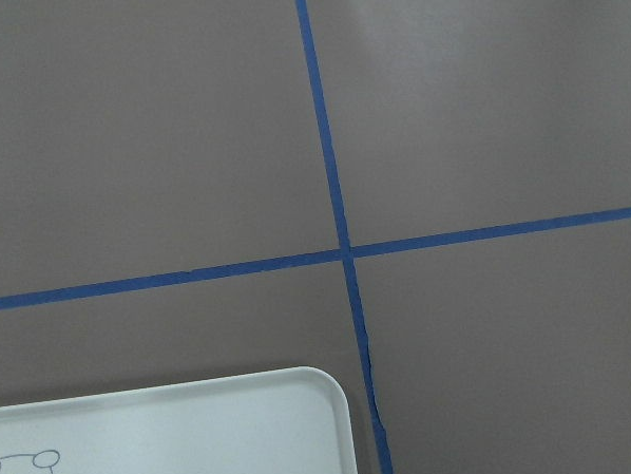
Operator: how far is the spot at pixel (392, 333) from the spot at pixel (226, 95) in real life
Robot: roughly 0.255 m
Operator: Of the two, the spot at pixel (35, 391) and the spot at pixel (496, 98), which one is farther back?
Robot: the spot at pixel (496, 98)
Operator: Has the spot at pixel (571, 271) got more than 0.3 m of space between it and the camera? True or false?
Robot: true
